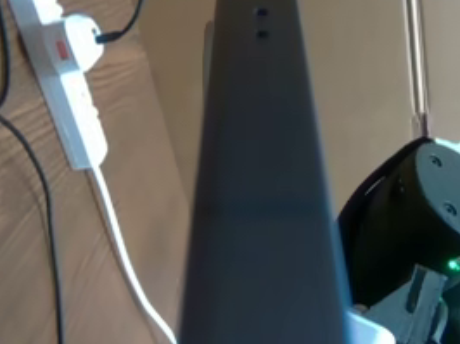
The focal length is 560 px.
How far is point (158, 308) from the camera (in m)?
0.776
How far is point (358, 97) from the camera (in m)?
0.948
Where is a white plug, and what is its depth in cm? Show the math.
Pixel: (64, 49)
Endpoints: (36, 71), (102, 46)
Apparent size = √((102 - 36)² + (71 - 46)²) = 71 px
True size ≈ 6.7 cm
Distance = focal length · true size / apparent size = 560 · 6.7 / 71 = 52.8 cm
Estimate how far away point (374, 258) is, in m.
0.243
